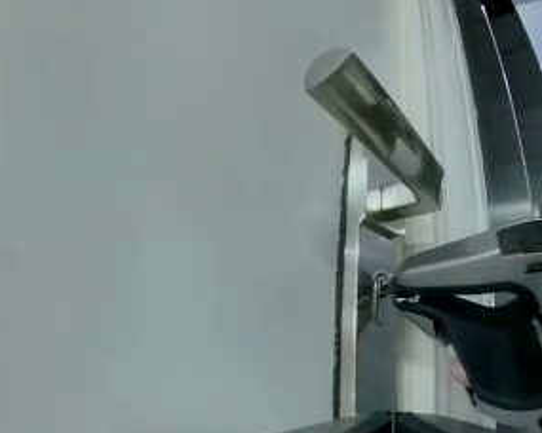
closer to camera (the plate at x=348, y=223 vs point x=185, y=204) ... Point x=185, y=204.
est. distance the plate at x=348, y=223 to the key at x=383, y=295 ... 2.2 inches.
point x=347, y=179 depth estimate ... 7.9 inches.
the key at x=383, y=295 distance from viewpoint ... 7.2 inches.
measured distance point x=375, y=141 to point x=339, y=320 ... 4.2 inches.
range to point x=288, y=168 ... 6.8 inches.
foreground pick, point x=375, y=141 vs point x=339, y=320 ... Point x=375, y=141.
